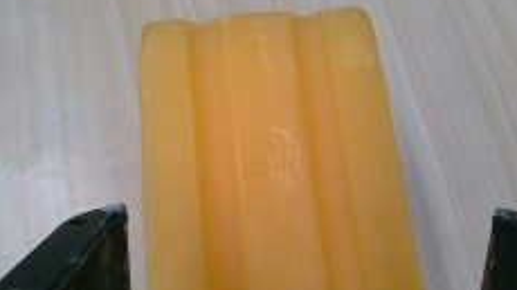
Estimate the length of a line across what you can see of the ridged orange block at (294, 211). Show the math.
Real size ~ 6.9 cm
Edges: (147, 222), (404, 203)
Size in pixels = sqrt((404 - 147)**2 + (222 - 203)**2) = 258 px
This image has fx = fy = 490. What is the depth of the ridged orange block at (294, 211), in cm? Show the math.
Distance from the camera = focal length * real size / size in pixels = 490 * 6.9 / 258 = 13.1 cm
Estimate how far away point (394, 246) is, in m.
0.128
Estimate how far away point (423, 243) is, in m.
0.217
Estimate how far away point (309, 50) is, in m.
0.144
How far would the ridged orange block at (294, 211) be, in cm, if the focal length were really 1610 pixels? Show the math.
Distance from the camera = focal length * real size / size in pixels = 1610 * 6.9 / 258 = 43.1 cm
